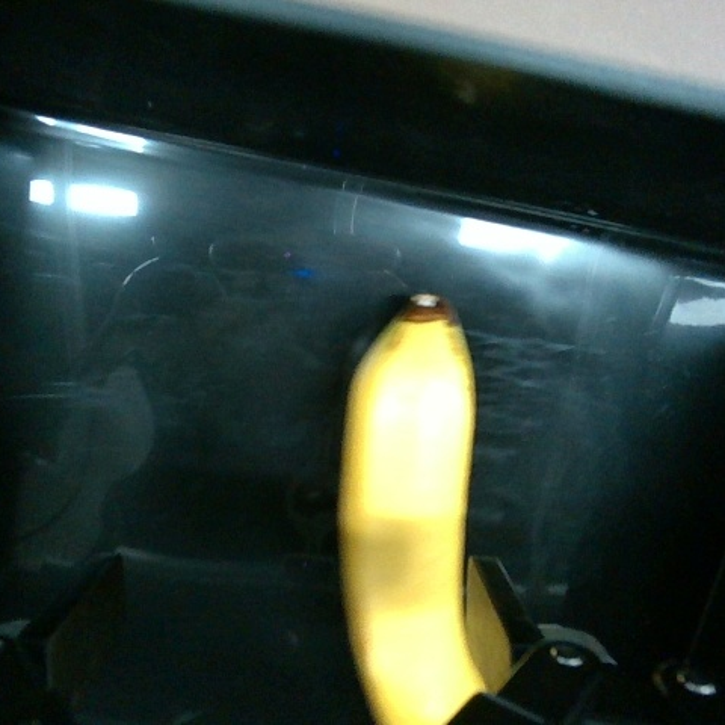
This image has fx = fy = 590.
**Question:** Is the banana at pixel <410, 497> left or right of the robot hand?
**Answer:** Right

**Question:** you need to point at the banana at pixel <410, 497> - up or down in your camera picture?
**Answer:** Up

